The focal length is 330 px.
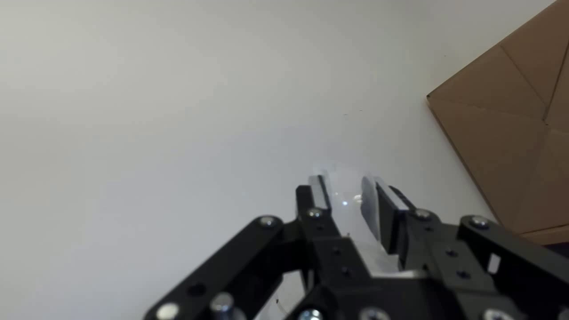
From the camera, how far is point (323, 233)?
10.9 centimetres

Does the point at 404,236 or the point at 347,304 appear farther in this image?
the point at 404,236

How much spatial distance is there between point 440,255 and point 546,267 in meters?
0.032

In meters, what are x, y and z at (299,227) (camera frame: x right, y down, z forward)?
(0.006, 0.026, 0.124)

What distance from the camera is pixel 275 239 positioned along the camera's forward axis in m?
0.112

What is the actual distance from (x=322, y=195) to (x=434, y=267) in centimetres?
6.0

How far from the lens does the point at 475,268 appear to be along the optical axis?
0.090m

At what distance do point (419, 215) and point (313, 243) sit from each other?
0.048 metres

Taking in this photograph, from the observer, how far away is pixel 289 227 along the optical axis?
0.125m

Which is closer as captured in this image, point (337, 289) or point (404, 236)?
point (337, 289)

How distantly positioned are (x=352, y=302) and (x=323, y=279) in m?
0.014

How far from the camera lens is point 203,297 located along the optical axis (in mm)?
86

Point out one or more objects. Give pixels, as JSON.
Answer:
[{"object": "wall", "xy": [178, 111]}, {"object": "box", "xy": [506, 142]}]

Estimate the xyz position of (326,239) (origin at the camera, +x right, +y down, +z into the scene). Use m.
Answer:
(0.013, 0.025, 0.102)

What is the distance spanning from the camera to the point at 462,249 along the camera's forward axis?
0.324ft

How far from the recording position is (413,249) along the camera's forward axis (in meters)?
0.103

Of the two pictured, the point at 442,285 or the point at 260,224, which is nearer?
the point at 442,285

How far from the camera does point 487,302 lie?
0.244ft
